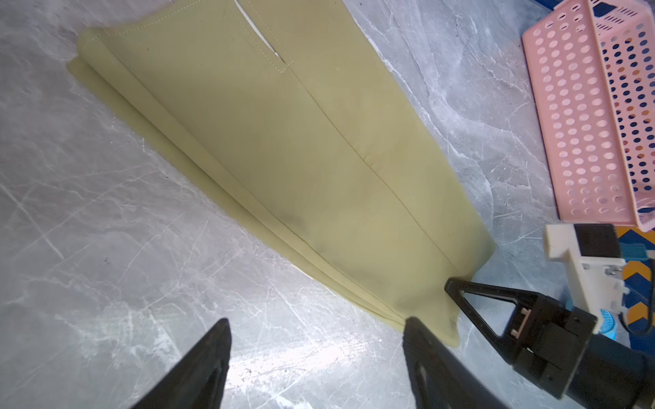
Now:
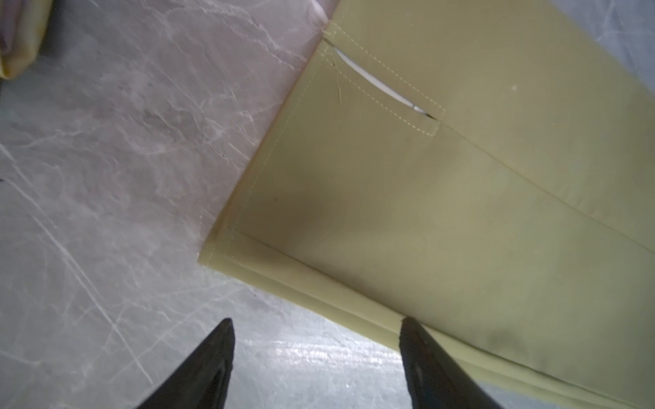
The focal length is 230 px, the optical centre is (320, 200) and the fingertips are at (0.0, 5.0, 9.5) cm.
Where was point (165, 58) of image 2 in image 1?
out of view
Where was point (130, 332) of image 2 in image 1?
[37, 210]
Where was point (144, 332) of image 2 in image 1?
[54, 210]
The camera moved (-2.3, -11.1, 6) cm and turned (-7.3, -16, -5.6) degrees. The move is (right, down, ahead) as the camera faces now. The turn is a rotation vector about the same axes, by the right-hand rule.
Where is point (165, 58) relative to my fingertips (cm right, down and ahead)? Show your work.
Match in image 1: out of view, so can't triangulate
Estimated depth ~ 13.9 cm
Right of the camera ~ -9.4 cm
Down from the camera ~ -8.1 cm
Offset = (right, down, depth) - fingertips = (-9.4, -8.1, 13.9) - (0.0, 5.0, 9.5) = (-9.4, -13.1, 4.4) cm
Would the fingertips close on that exact spot? no
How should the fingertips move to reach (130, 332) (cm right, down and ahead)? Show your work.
Match in image 1: (37, 210)
Lens distortion: small
With the camera's turn undone = (37, 210) rotated by (7.3, 16, 5.6) degrees = (159, 163)
Parallax in y = 163 - 332 = -169 px
Pixels from centre = 163 - 200 = -37 px
Depth = (focal length * move down - pixels from centre * move ahead) / parallax = (230 * (-11.1) - (-37) * 6) / (-169) = (-2553 - (-222)) / (-169) = -2331 / (-169) = 13.8 cm
Right of the camera ~ -11.5 cm
Down from the camera ~ 7.5 cm
Offset = (right, down, depth) - fingertips = (-11.5, 7.5, 13.8) - (0.0, 5.0, 9.5) = (-11.5, 2.5, 4.3) cm
Would the fingertips close on that exact spot? no
